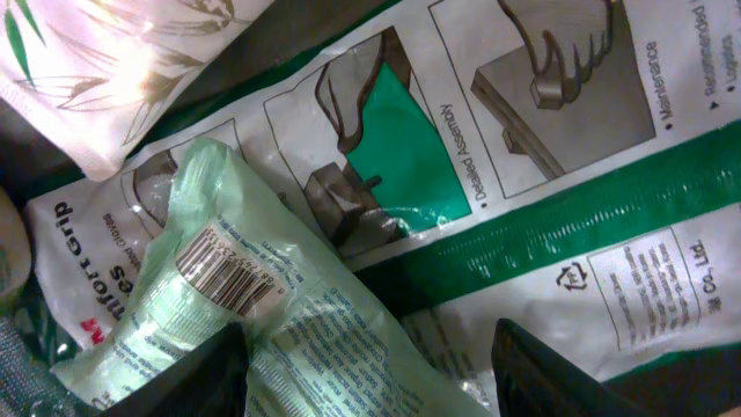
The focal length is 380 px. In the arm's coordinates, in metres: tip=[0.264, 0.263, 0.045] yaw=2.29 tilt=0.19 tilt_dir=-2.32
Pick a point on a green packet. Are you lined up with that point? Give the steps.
Green packet: at (240, 266)
Going straight down, the gripper lands at: (367, 342)
Error right in the image ≈ -0.030 m
Error up in the image ≈ 0.020 m
Image right, in the arm's axes = (cos(yaw), sin(yaw)) = (cos(2.29), sin(2.29)) = (-0.659, 0.752)
Image up, in the arm's axes = (-sin(yaw), cos(yaw)) = (-0.752, -0.659)
Move = error right × image right + error up × image up = -0.030 × (-0.659, 0.752) + 0.020 × (-0.752, -0.659) = (0.005, -0.036) m
Target = tip + move = (0.264, 0.263) + (0.005, -0.036) = (0.269, 0.227) m
Distance to move = √(0.005² + (-0.036)²) = 0.036 m
Lined up (within 0.02 m)? 0.036 ≥ 0.02, so no
